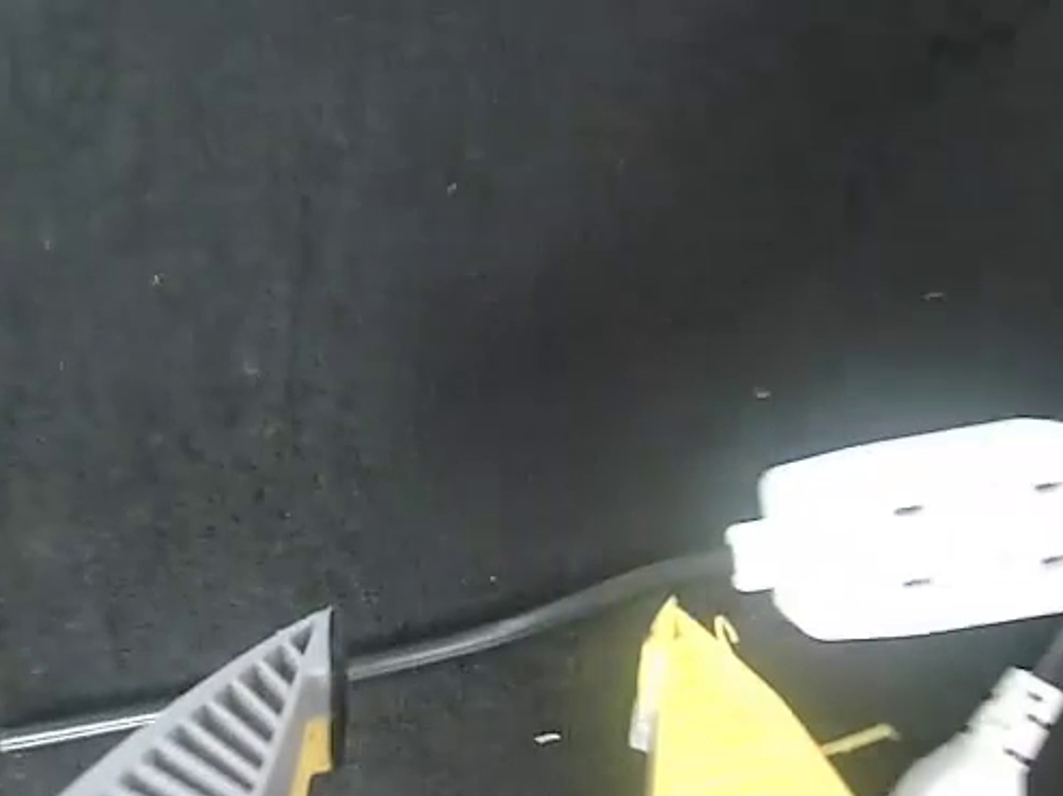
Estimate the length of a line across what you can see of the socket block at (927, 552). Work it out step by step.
Real size ≈ 2.9 cm
Endpoints: (908, 438), (940, 631)
Size in the image = √((940 − 908)² + (631 − 438)²) = 196 px
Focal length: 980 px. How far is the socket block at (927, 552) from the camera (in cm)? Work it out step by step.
Distance = focal length × real size ÷ size in the image = 980 × 2.9 ÷ 196 = 14.5 cm
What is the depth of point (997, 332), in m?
0.168
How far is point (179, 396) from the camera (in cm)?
16.7
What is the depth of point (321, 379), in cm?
16.7
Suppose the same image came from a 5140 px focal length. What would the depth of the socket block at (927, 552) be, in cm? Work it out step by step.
Distance = focal length × real size ÷ size in the image = 5140 × 2.9 ÷ 196 = 76.1 cm
